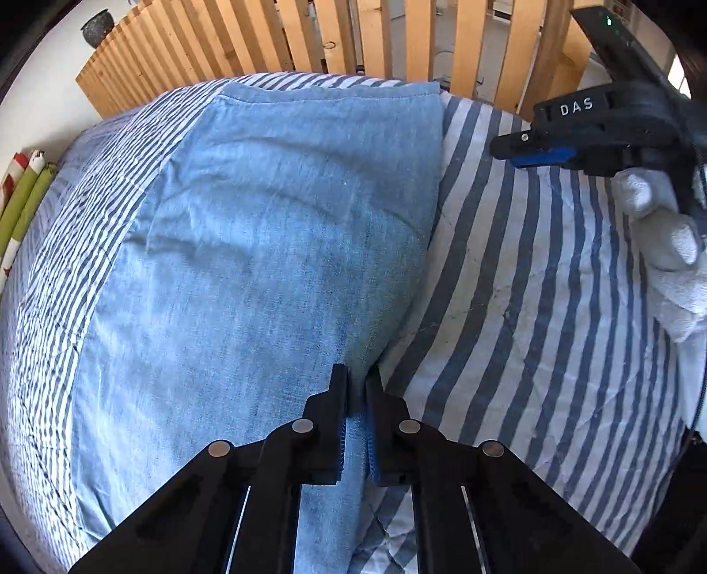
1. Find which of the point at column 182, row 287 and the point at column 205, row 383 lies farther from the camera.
The point at column 182, row 287 is more distant.
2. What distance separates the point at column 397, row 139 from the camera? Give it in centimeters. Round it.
Close to 18 centimetres.
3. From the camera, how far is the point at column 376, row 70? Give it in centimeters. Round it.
About 25 centimetres from the camera.
